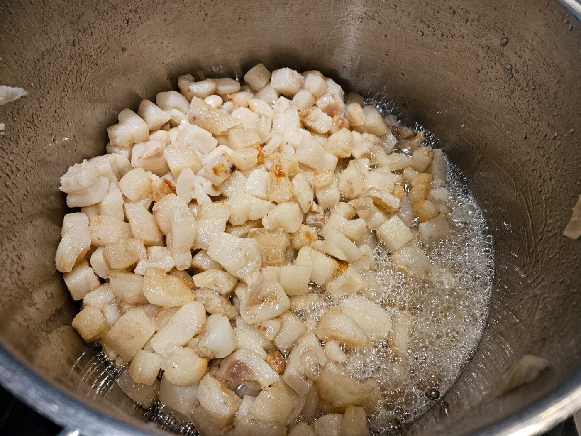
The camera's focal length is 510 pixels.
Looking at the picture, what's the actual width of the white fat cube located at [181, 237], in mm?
I'd estimate 11 mm.

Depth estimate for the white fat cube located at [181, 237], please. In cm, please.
It's 20.0 cm away.

